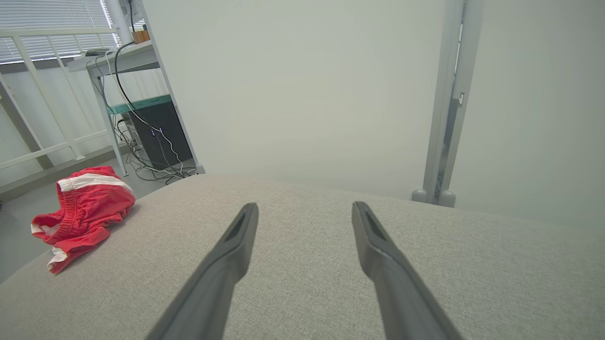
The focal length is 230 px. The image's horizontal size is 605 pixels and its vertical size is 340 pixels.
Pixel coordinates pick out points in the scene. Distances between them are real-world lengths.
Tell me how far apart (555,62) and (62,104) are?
10.698 feet

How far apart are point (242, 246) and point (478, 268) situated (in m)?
0.293

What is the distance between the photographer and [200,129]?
1.001 meters

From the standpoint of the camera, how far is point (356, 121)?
66.5cm

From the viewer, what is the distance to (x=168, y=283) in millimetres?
299

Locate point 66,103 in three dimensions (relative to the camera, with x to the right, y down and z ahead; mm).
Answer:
(-2231, -816, 2135)

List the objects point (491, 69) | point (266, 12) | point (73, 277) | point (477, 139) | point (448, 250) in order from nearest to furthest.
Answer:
point (448, 250)
point (73, 277)
point (491, 69)
point (477, 139)
point (266, 12)

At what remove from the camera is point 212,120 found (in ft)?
3.075

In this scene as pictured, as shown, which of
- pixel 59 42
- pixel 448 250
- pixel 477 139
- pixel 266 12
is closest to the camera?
pixel 448 250

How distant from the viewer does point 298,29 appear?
620 millimetres

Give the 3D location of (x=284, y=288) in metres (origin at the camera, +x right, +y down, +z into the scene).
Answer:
(-0.020, 0.114, 0.267)

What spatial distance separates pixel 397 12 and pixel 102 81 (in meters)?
2.151

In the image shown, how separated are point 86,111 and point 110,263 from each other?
9.345 feet

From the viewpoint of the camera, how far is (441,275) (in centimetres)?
25.6

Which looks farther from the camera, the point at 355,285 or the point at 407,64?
the point at 407,64

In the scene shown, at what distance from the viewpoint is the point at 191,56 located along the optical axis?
830 millimetres

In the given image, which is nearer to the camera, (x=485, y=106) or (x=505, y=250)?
(x=505, y=250)

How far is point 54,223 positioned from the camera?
1.262 ft

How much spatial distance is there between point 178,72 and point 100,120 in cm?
224.8

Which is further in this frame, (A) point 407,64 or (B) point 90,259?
(A) point 407,64

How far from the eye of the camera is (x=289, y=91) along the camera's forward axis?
2.362ft

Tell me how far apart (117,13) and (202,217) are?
4.202ft

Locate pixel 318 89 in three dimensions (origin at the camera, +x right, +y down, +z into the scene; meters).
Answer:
(0.050, -0.290, 0.672)
